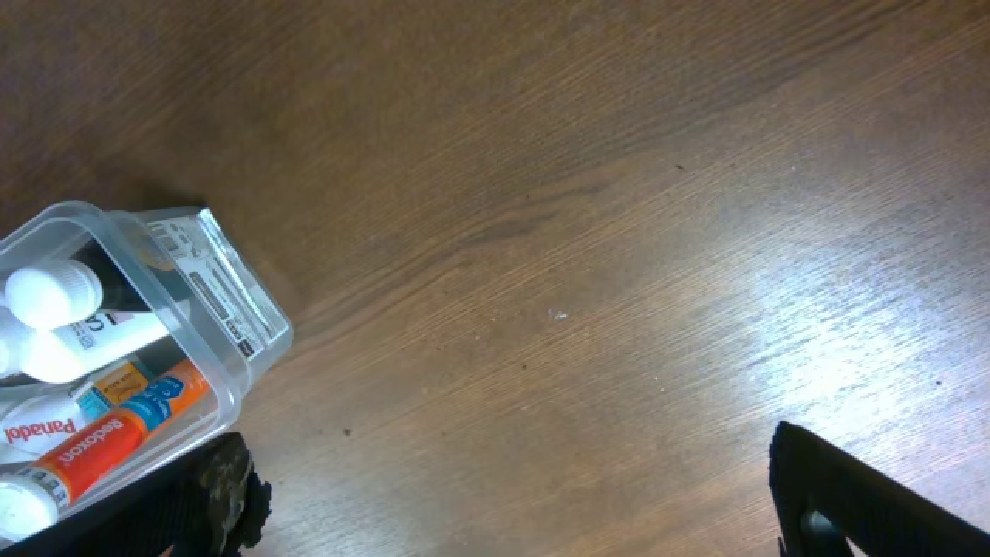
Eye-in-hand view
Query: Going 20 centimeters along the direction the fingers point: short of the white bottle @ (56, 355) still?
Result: No
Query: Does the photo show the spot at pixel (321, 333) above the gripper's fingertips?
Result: Yes
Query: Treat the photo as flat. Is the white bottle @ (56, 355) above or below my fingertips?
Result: Above
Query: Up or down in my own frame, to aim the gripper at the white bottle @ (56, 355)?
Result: Down
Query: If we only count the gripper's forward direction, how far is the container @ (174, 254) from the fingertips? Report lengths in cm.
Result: 17.2 centimeters
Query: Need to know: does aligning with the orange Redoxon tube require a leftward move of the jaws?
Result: Yes
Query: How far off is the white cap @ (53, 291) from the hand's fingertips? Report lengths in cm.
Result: 23.6 centimeters
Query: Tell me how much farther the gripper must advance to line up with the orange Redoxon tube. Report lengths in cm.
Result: 12.1 centimeters
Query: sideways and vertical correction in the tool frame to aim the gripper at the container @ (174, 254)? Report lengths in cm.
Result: Left by 16.9 centimeters / down by 2.8 centimeters
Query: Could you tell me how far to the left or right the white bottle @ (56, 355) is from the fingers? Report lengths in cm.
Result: Left by 21.9 centimeters
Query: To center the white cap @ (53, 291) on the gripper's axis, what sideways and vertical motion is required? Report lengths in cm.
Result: Left by 19.7 centimeters / down by 2.8 centimeters
